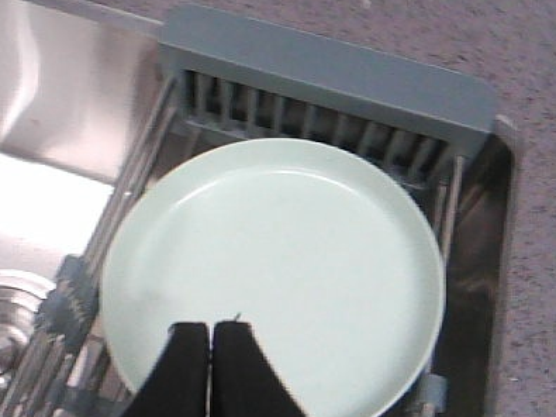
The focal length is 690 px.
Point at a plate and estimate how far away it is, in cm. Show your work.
Pixel: (285, 235)
Edge pixels: (114, 238), (441, 320)
Apparent span = sqrt((441 - 114)^2 + (320 - 238)^2) = 337 px
Actual span: about 17.4 cm
Depth = focal length * actual span / apparent span = 690 * 17.4 / 337 = 35.6 cm
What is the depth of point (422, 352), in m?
0.330
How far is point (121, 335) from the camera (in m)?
0.363
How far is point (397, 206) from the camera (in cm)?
37.9
